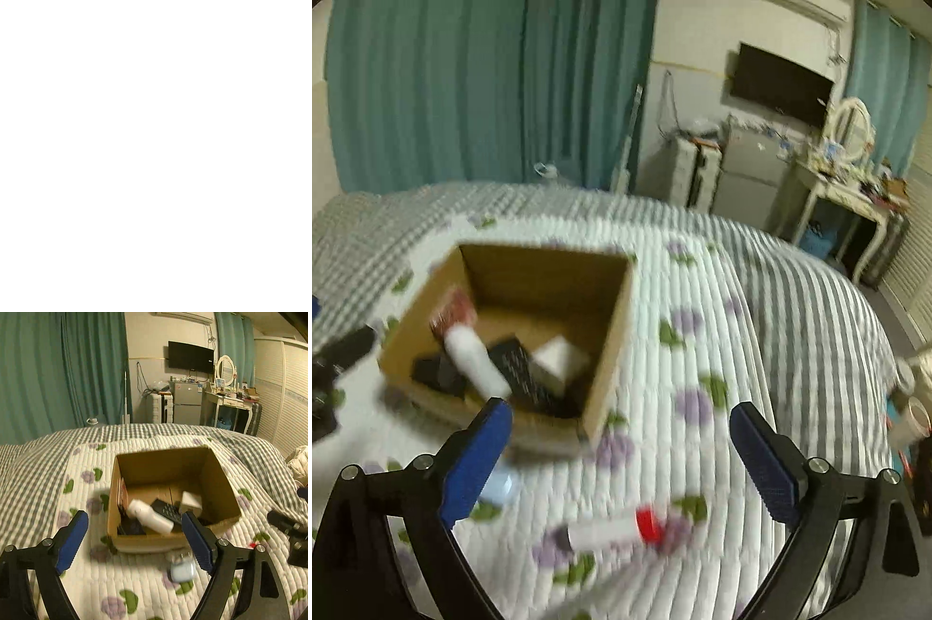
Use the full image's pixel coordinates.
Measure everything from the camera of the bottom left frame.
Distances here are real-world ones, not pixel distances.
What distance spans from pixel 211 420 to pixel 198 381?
0.623 metres

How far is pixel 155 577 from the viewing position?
209mm

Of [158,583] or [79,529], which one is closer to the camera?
[79,529]

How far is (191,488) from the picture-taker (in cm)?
36.6

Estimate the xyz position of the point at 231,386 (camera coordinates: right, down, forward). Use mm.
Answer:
(1315, -1306, 1884)

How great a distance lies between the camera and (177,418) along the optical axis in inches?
72.77

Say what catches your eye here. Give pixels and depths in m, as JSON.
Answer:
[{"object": "black remote", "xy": [167, 510], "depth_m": 0.304}, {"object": "cardboard box", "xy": [223, 478], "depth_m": 0.267}, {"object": "small white plug", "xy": [182, 571], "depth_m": 0.216}, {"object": "white bottle", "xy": [149, 517], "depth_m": 0.269}, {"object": "pink booklet", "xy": [122, 497], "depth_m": 0.280}, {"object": "white charger", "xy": [191, 500], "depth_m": 0.301}]

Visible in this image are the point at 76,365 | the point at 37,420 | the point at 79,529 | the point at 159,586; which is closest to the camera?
the point at 79,529

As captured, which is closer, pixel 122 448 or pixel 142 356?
pixel 122 448

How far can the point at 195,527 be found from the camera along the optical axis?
0.303 feet

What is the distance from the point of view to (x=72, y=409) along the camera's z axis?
5.997 ft

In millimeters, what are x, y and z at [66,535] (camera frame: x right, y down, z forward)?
(-51, 42, 69)

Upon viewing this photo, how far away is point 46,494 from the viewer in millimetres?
262

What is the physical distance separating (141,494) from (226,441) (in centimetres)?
39.3

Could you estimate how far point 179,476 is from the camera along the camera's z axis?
375 millimetres

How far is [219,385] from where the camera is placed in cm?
180.8

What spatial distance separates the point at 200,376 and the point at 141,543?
2357 mm

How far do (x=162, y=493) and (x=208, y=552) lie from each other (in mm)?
290
